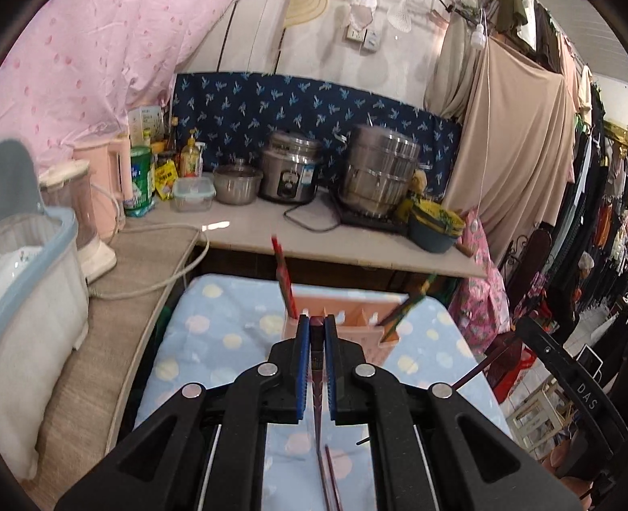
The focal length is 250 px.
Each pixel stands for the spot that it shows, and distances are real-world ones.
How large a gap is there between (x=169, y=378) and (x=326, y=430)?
0.27 metres

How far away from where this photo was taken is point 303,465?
0.839 feet

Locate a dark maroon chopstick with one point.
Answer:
(317, 381)

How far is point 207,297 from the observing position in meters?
0.50

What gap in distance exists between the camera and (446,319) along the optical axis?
1.943 ft

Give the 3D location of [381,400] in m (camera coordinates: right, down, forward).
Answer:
(0.019, 0.041, 0.059)

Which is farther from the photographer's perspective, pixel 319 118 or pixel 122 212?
pixel 319 118

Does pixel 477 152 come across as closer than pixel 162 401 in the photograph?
No

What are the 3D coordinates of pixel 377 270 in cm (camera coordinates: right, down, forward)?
(23.2, 5.4, 89.2)

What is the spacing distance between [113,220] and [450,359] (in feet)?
2.92

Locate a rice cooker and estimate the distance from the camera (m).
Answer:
(290,172), 0.859 m

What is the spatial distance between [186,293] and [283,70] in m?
1.08

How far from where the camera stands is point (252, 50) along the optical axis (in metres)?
0.87

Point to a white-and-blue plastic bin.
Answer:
(29, 278)

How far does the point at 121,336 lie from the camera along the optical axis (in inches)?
11.43

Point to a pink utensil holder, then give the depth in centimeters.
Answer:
(356, 313), 39.2 centimeters

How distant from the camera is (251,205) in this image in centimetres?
87.4

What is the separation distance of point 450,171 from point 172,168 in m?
1.28

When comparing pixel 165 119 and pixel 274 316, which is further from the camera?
pixel 165 119

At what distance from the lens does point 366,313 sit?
395 millimetres

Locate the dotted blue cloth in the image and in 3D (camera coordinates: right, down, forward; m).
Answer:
[218, 329], at (-0.184, 0.141, 0.438)

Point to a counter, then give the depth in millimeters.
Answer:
[251,233], 708 millimeters

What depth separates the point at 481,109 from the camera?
87.3 cm
